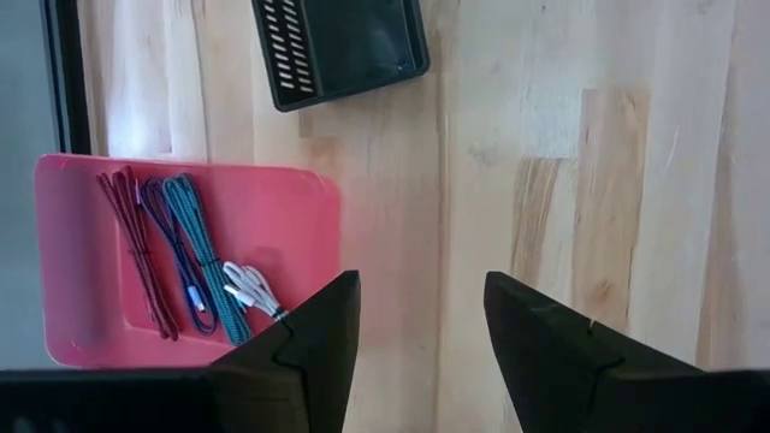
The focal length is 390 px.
Operator: Which way should the white connector @ (247, 286) be pushed to move it toward the middle of the photo, right or left?
Robot: right
Operator: Suppose a hand presses on the camera-view left side of the white connector @ (247, 286) and shoves it sideways; will the white connector @ (247, 286) go toward the gripper or away from the gripper?
Robot: toward the gripper
